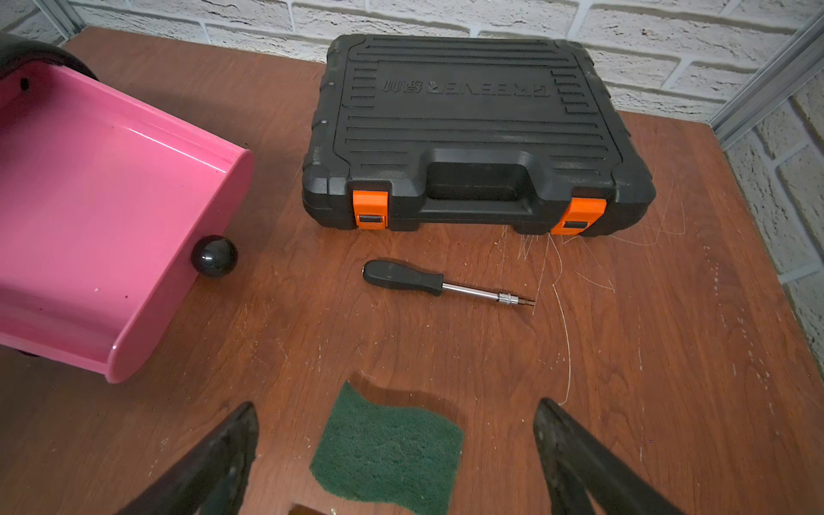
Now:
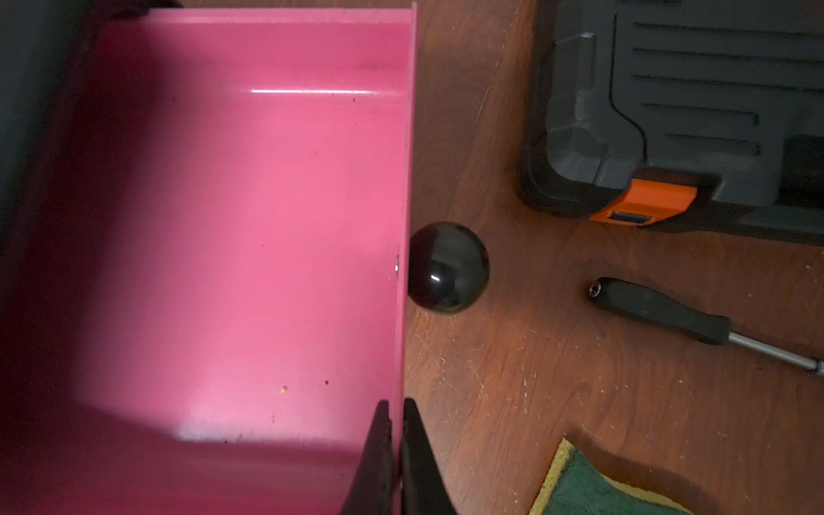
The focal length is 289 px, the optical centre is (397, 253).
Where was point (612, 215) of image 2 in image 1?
[360, 219]
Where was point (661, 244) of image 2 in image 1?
[412, 240]
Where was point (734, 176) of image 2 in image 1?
[395, 180]
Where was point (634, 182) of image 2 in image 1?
[353, 192]
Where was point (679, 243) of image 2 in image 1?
[423, 238]
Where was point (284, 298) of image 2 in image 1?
[77, 254]
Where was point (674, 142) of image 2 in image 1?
[365, 168]
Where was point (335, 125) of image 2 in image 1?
[141, 163]
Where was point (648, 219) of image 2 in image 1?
[381, 218]
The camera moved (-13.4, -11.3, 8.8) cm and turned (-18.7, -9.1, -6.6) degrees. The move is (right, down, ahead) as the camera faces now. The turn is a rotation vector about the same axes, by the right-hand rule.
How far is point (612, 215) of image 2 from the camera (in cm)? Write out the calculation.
In image 1: (360, 219)
Lens distortion: small
Without the rotation = (360, 219) rotated by (18.7, 9.1, 6.6) degrees = (415, 115)
Disparity in x = 415 - 612 = -197 px
Pixels from centre = 415 - 397 = 18 px
Depth = (focal length × move right - pixels from centre × move ahead) / disparity = (289 × (-13.4) - 18 × 8.8) / (-197) = (-3872.6 - 158.4) / (-197) = -4031 / (-197) = 20.5 cm
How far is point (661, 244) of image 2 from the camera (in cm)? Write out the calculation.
In image 1: (412, 240)
Lens distortion: small
Without the rotation = (412, 240) rotated by (18.7, 9.1, 6.6) degrees = (469, 144)
Disparity in x = 469 - 661 = -192 px
Pixels from centre = 469 - 397 = 72 px
Depth = (focal length × move right - pixels from centre × move ahead) / disparity = (289 × (-13.4) - 72 × 8.8) / (-192) = (-3872.6 - 633.6) / (-192) = -4506.2 / (-192) = 23.5 cm
